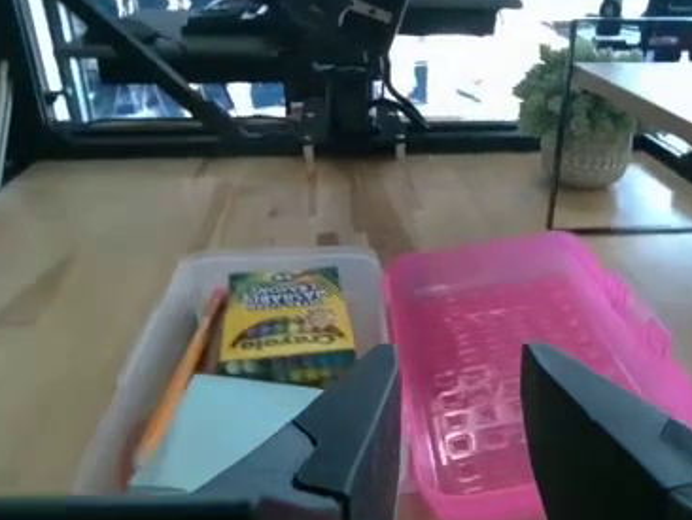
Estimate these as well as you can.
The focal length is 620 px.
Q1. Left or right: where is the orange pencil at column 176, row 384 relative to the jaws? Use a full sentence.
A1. In this image, the orange pencil at column 176, row 384 sits on the gripper's left.

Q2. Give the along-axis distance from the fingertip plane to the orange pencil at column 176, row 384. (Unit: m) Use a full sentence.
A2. The remaining forward travel before the fingers are even with the orange pencil at column 176, row 384 is 0.170 m.

